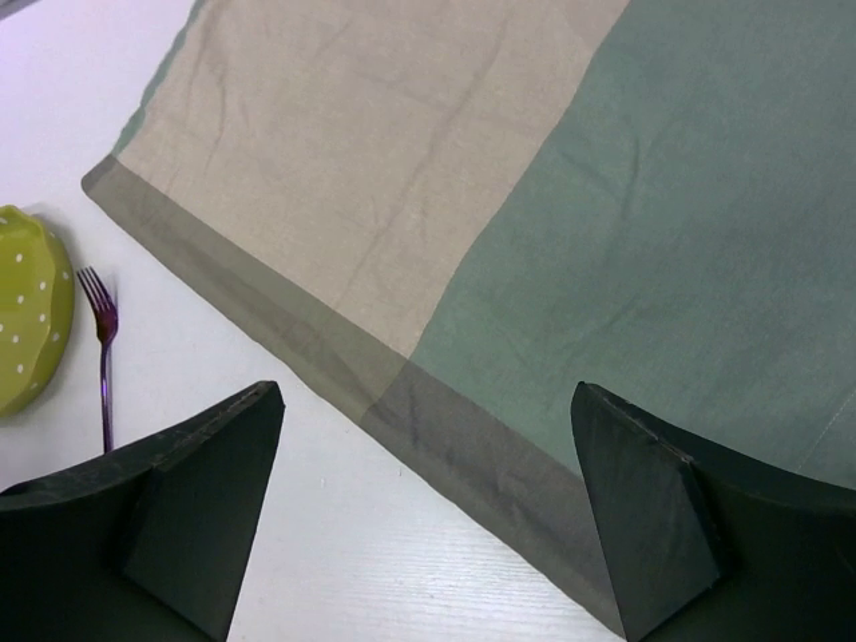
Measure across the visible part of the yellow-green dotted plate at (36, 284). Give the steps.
True span ≈ 14.8 cm
Opposite edges: (37, 221), (37, 395)
Apparent span = 395 − 221 = 174 px
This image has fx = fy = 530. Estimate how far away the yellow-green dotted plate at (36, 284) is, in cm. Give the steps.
Distance = focal length × true span / apparent span = 530 × 14.8 / 174 = 45.1 cm
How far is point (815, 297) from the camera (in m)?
0.236
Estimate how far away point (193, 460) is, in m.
0.095
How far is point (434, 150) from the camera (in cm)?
32.5
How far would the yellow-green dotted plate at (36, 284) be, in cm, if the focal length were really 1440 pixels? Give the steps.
Distance = focal length × true span / apparent span = 1440 × 14.8 / 174 = 122.5 cm
